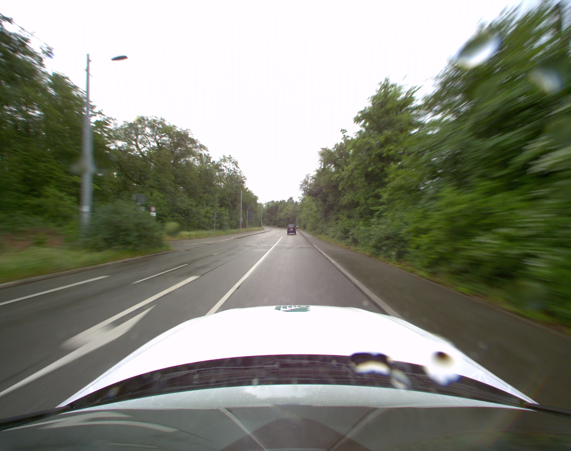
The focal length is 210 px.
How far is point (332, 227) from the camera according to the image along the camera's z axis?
70.4 feet

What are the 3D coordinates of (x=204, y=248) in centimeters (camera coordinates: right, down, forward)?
(-619, 173, 1552)

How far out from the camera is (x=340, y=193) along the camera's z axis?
22202 mm

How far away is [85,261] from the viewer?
8.00m

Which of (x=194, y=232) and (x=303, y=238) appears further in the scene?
(x=303, y=238)

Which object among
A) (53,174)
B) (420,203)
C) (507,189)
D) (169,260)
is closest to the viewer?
(507,189)

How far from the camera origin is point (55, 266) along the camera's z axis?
7016 mm

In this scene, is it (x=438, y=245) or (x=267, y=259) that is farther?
(x=267, y=259)

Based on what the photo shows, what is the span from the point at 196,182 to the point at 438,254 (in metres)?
36.4

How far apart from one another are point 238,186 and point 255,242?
1160 inches

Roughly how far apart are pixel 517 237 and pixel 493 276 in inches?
40.6

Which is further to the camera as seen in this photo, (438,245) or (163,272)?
(163,272)

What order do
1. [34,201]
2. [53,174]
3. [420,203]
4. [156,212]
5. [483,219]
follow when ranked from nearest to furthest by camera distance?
[483,219] → [420,203] → [34,201] → [53,174] → [156,212]

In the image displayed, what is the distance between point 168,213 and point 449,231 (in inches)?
1098

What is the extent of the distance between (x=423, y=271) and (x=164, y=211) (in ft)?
84.4

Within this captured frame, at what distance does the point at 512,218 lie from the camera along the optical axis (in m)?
4.00

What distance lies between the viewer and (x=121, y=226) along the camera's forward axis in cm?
1007

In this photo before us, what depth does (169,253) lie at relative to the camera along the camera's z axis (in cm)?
1264

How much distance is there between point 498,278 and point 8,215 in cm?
2355

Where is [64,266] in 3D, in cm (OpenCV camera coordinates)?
(-746, 138, 707)

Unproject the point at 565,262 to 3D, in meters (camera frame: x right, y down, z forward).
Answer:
(3.95, 0.53, 3.06)

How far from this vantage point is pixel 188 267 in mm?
8304

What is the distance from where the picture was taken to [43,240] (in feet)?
37.3
